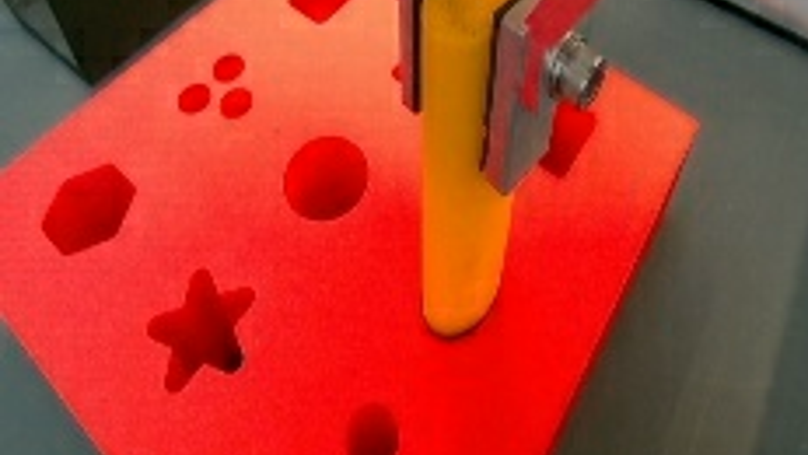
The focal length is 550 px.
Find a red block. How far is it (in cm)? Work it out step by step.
Location: (239, 327)
Edges: (43, 145), (555, 434)
Size in the image = sqrt((555 - 43)^2 + (434 - 145)^2) = 588 px
Physical size: about 23.0 cm
Depth = focal length * physical size / size in the image = 550 * 23.0 / 588 = 21.5 cm
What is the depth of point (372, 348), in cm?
19.3
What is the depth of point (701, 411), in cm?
23.5
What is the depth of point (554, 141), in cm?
26.8
